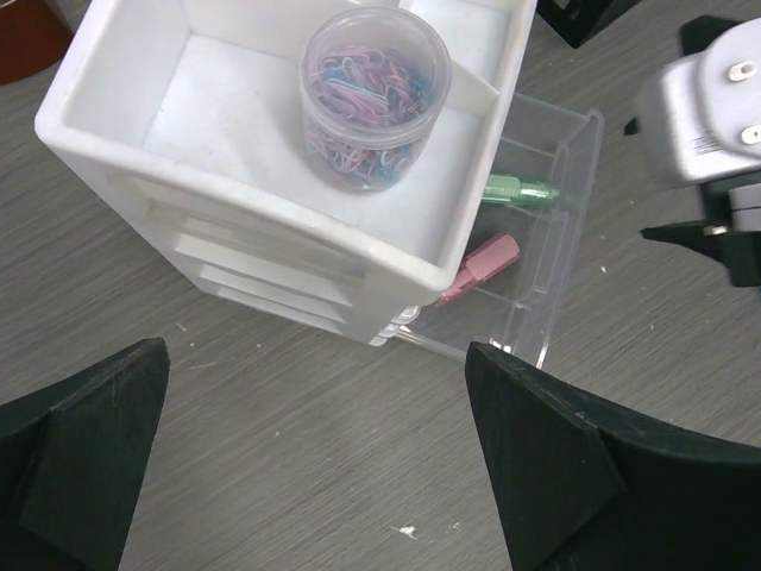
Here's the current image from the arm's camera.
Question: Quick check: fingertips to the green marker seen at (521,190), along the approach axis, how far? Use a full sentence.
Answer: The gripper's remaining advance to be level with the green marker seen at (521,190) is 26.4 cm.

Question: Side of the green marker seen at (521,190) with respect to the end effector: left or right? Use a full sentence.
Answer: The green marker seen at (521,190) is positioned to the gripper's right.

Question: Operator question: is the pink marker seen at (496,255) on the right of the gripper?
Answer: Yep.

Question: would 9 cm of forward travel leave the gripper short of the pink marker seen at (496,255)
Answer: Yep.

